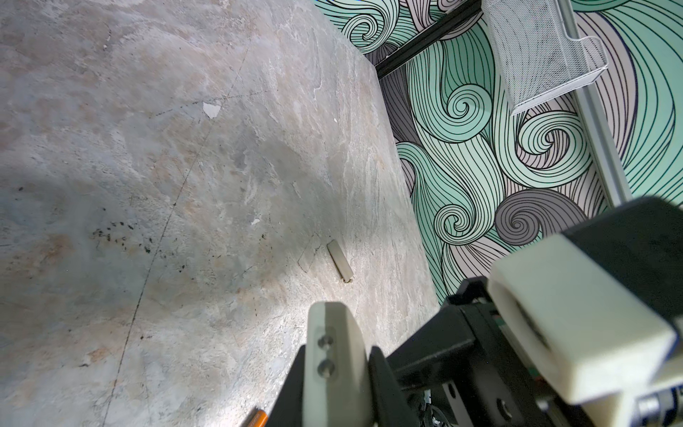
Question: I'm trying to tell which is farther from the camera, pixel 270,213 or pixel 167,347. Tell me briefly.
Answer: Pixel 270,213, I'd say.

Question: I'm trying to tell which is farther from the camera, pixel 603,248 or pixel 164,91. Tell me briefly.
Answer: Pixel 164,91, I'd say.

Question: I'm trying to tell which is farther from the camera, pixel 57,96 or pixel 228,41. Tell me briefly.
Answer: Pixel 228,41, I'd say.

